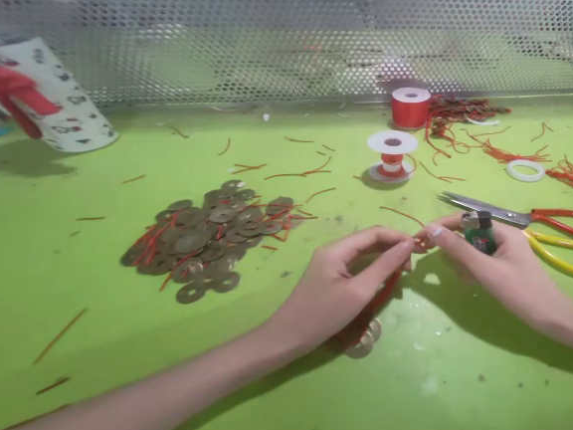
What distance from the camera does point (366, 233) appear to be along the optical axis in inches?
10.01

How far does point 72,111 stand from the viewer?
492mm

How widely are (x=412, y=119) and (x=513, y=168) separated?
0.193 metres

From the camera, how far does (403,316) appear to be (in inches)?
10.69

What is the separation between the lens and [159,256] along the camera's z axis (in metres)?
0.379

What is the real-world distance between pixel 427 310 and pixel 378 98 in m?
0.488

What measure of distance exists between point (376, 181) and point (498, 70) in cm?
59.8

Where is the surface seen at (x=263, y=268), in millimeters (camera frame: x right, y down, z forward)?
(-16, 64, 341)

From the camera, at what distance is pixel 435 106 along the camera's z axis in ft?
1.615

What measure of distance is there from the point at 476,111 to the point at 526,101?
0.132m

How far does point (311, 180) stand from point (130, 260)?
0.639 feet

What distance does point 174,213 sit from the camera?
41.8cm

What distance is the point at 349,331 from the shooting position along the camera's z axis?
27.4 centimetres

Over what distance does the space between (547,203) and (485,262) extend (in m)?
0.200

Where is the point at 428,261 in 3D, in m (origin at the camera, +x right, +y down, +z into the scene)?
(0.133, 0.064, 0.296)

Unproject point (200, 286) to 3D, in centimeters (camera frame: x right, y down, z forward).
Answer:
(-6.5, 7.8, 34.7)

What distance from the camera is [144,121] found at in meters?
0.592

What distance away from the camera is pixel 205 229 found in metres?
0.388
